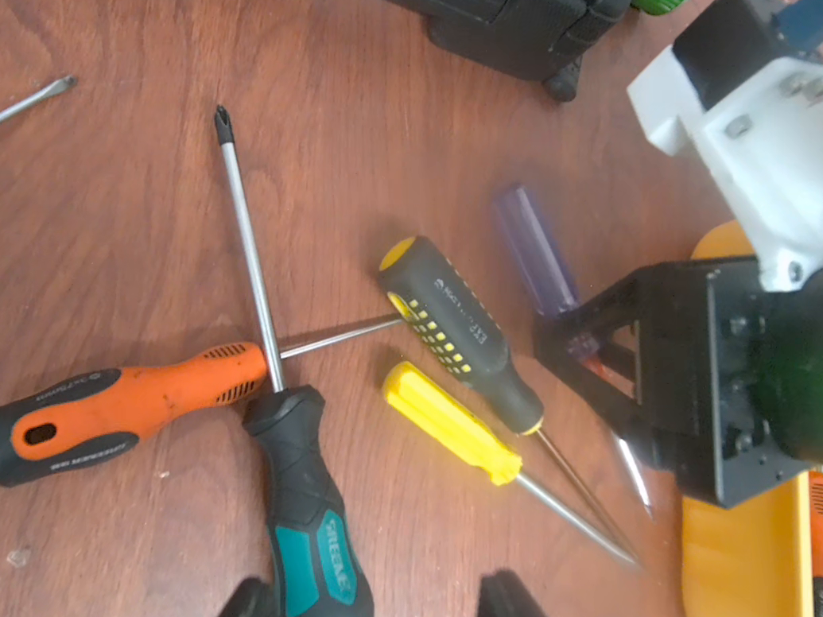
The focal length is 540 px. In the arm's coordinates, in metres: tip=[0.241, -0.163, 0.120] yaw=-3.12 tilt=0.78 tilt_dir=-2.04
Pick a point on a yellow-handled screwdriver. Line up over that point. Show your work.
Yellow-handled screwdriver: pixel (449, 420)
Going straight down, the gripper lands at: (264, 504)
Gap right in the picture ≈ 0.073 m
Gap up in the picture ≈ 0.024 m
Picture right, in the arm's axes = (cos(yaw), sin(yaw)) = (cos(-3.12), sin(-3.12)) = (-1.000, -0.022)
Picture up, in the arm's axes = (-sin(yaw), cos(yaw)) = (0.022, -1.000)
Move = gap right × picture right + gap up × picture up = 0.073 × (-1.000, -0.022) + 0.024 × (0.022, -1.000) = (-0.072, -0.026) m
New position = tip + move = (0.241, -0.163) + (-0.072, -0.026) = (0.169, -0.189) m
Distance to move = √((-0.072)² + (-0.026)²) = 0.077 m
Lined up before the move (within 0.02 m)? 0.077 ≥ 0.02, so no
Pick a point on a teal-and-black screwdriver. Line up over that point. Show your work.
Teal-and-black screwdriver: pixel (320, 565)
Going straight down, the gripper lands at: (264, 504)
Gap right in the picture ≈ 0.016 m
Gap up in the picture ≈ -0.016 m
Picture right, in the arm's axes = (cos(yaw), sin(yaw)) = (cos(-3.12), sin(-3.12)) = (-1.000, -0.022)
Picture up, in the arm's axes = (-sin(yaw), cos(yaw)) = (0.022, -1.000)
Move = gap right × picture right + gap up × picture up = 0.016 × (-1.000, -0.022) + (-0.016) × (0.022, -1.000) = (-0.016, 0.016) m
New position = tip + move = (0.241, -0.163) + (-0.016, 0.016) = (0.225, -0.147) m
Distance to move = √((-0.016)² + 0.016²) = 0.023 m
Lined up before the move (within 0.02 m)? 0.023 ≥ 0.02, so no
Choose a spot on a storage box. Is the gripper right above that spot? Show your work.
Storage box: pixel (738, 590)
Going straight down, the gripper lands at: (264, 504)
Gap right in the picture ≈ 0.208 m
Gap up in the picture ≈ -0.047 m
Picture right, in the arm's axes = (cos(yaw), sin(yaw)) = (cos(-3.12), sin(-3.12)) = (-1.000, -0.022)
Picture up, in the arm's axes = (-sin(yaw), cos(yaw)) = (0.022, -1.000)
Move = gap right × picture right + gap up × picture up = 0.208 × (-1.000, -0.022) + (-0.047) × (0.022, -1.000) = (-0.209, 0.042) m
New position = tip + move = (0.241, -0.163) + (-0.209, 0.042) = (0.032, -0.121) m
Distance to move = √((-0.209)² + 0.042²) = 0.213 m
Lined up (within 0.02 m)? 0.213 ≥ 0.02, so no
